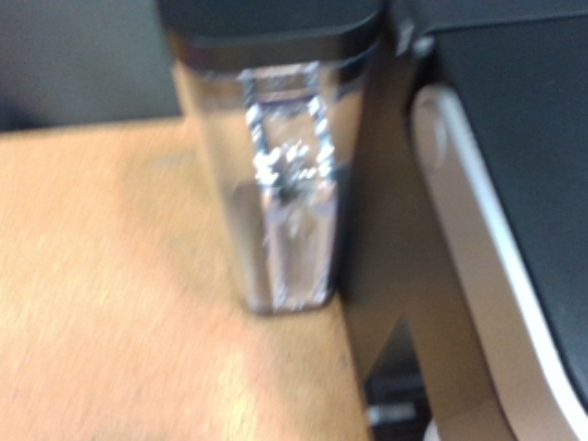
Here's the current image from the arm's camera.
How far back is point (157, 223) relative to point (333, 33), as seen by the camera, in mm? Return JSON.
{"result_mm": 303}

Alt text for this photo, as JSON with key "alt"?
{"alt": "Blurry close-up of a clear container with a black top on a wooden surface, beside a black and silver object"}

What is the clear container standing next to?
The clear container is next to a black appliance-like object with a silver edge.

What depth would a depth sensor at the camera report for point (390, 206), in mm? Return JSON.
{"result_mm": 245}

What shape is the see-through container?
Tall and narrow, tapering toward the bottom

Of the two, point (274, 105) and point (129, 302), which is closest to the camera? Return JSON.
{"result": "point (274, 105)"}

